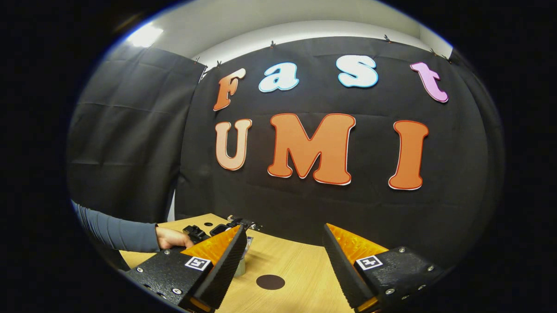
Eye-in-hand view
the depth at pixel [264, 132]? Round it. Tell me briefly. Around 68 cm.
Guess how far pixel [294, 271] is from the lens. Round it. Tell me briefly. That's 39 cm.
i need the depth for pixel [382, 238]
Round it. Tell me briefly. Roughly 42 cm from the viewpoint.
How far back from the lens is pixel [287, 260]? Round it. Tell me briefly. It's 47 cm away.
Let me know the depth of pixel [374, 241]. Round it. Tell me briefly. The camera is 44 cm from pixel [374, 241].
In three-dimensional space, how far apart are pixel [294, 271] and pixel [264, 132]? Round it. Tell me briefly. Somewhere around 68 cm.
